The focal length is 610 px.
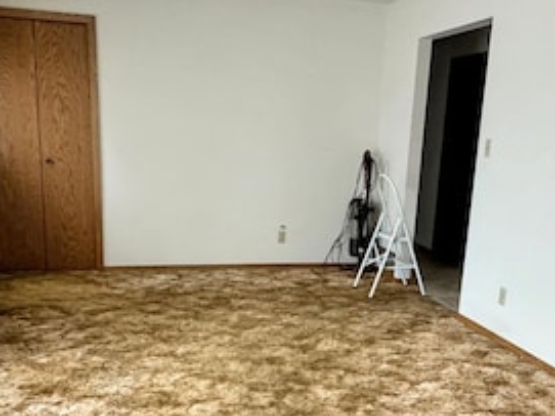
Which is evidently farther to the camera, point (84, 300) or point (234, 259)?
point (234, 259)

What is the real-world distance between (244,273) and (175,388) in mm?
2614

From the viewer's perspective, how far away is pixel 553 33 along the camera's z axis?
3.62m

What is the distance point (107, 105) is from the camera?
18.1 ft

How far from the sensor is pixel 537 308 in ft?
11.9

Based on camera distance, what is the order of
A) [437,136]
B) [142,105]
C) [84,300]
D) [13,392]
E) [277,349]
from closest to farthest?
[13,392], [277,349], [84,300], [142,105], [437,136]

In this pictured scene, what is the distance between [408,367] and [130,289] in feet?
8.24

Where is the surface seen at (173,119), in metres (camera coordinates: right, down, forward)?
(-0.91, -0.74, 5.64)

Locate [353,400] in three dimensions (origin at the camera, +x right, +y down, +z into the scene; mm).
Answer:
(392, 995, 3010)

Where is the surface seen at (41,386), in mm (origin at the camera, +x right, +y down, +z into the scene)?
(-1206, 928, 3101)

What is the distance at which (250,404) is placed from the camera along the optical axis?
2939mm

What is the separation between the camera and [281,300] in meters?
4.84

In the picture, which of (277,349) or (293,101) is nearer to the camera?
(277,349)

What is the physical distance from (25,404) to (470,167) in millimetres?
5025

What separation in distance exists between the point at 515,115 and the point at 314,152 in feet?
7.62

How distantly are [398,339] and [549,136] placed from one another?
1563mm

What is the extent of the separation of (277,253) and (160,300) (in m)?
1.58

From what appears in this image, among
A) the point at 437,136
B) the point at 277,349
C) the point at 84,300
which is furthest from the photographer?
the point at 437,136

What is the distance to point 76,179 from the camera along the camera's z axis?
5521mm

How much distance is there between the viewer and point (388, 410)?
2.90 meters

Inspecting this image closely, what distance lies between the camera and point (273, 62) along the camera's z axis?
228 inches

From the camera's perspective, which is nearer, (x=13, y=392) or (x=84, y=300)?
(x=13, y=392)

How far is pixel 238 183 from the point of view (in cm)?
583
